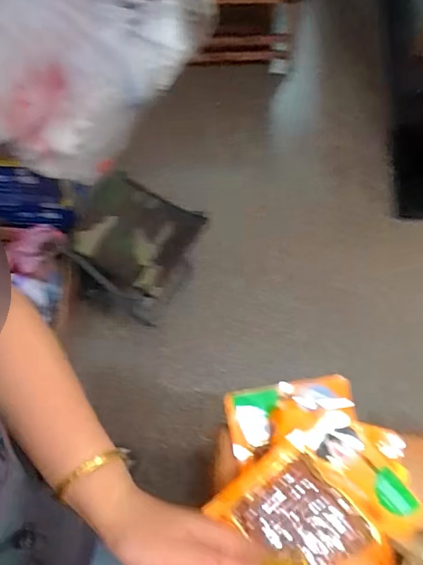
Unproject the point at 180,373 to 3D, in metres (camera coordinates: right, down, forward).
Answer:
(-0.099, 0.278, 1.318)

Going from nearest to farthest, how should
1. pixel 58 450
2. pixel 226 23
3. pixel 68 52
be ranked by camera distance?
pixel 58 450, pixel 68 52, pixel 226 23

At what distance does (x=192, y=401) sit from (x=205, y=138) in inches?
36.06

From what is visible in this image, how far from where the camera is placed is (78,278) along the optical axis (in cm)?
125.0

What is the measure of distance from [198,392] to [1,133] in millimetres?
843

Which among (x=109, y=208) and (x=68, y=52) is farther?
(x=109, y=208)

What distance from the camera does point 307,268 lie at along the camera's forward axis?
1.433 m

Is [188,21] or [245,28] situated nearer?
[188,21]

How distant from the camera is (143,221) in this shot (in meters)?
1.151

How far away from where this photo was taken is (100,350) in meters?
1.316

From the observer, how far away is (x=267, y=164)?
5.400ft

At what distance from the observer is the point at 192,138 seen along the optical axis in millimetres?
1640

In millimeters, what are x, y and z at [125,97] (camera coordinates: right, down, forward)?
(-147, -293, 763)

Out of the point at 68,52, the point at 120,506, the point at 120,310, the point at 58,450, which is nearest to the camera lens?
the point at 120,506

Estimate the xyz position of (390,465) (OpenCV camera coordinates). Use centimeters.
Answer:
(21.1, 22.3, 54.5)

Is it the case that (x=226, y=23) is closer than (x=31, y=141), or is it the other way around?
(x=31, y=141)

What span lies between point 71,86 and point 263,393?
559 mm

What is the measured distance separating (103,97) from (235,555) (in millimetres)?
704

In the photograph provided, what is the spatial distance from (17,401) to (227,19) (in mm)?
1448

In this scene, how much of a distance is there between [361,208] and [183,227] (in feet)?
2.306

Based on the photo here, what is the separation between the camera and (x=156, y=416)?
4.121ft

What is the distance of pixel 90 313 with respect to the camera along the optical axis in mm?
1332

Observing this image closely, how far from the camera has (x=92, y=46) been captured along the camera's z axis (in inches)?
26.94
